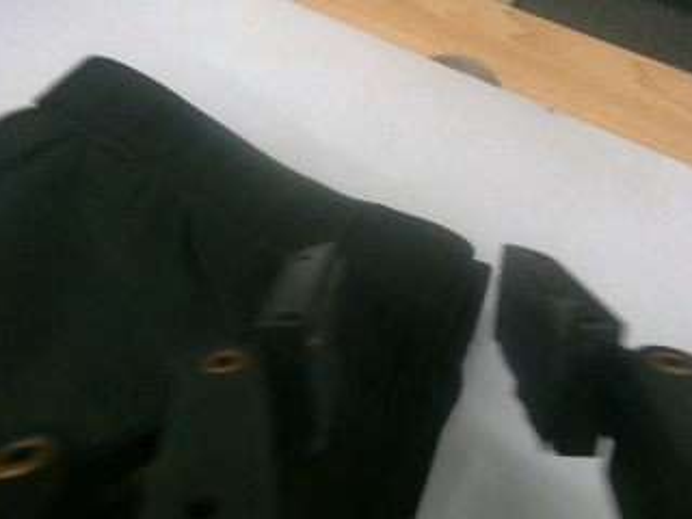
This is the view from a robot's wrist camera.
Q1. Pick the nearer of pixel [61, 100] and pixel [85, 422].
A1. Should be pixel [85, 422].

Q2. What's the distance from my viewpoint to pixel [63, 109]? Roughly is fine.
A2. 0.18 m from the camera.

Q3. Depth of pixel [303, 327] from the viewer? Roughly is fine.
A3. 0.07 m, roughly.

